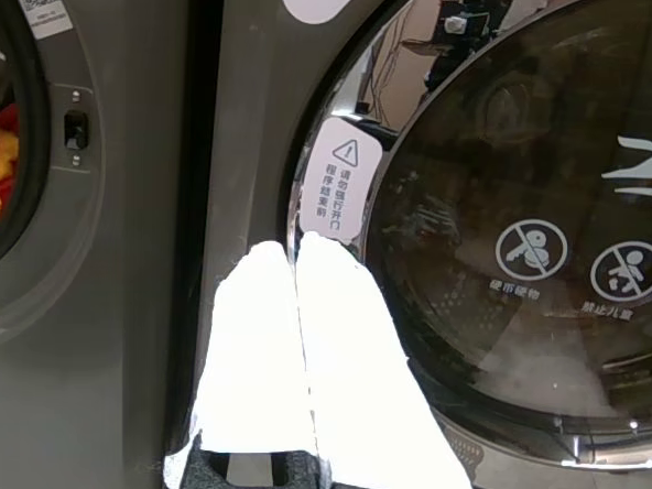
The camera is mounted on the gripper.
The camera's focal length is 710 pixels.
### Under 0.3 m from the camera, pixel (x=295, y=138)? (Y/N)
N

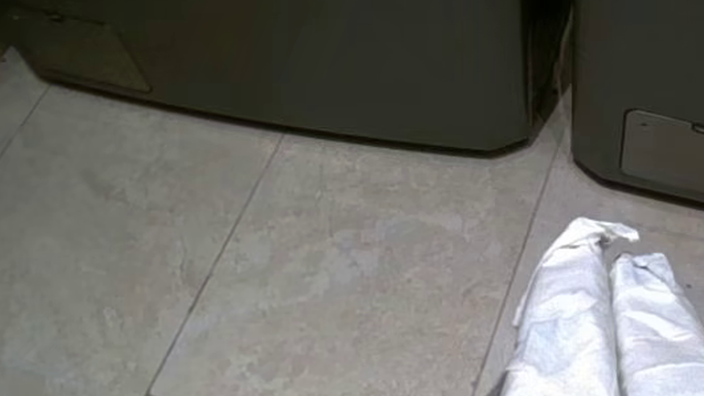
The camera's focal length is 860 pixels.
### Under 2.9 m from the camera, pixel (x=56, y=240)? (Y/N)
Y

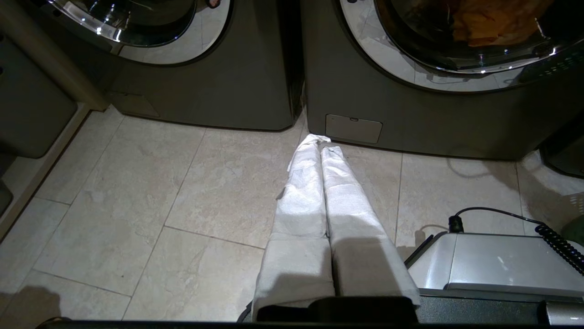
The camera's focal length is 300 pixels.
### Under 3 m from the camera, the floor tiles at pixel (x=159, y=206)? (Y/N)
Y

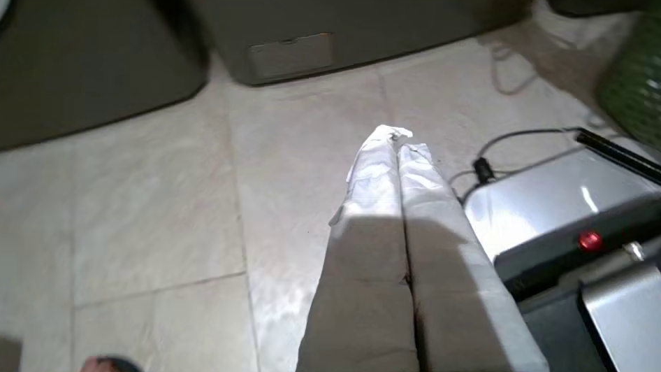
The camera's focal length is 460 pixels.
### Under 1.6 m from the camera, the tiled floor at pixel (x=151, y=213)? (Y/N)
Y

